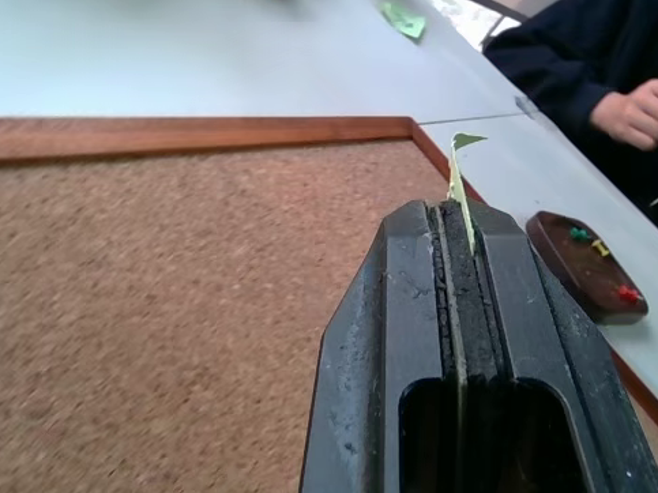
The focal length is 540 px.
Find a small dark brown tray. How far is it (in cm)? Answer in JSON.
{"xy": [591, 277], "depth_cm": 37.8}
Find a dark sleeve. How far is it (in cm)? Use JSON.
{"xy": [556, 57], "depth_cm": 79.1}
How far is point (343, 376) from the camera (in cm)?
6.2
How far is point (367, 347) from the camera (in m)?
0.064
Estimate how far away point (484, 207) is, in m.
0.086
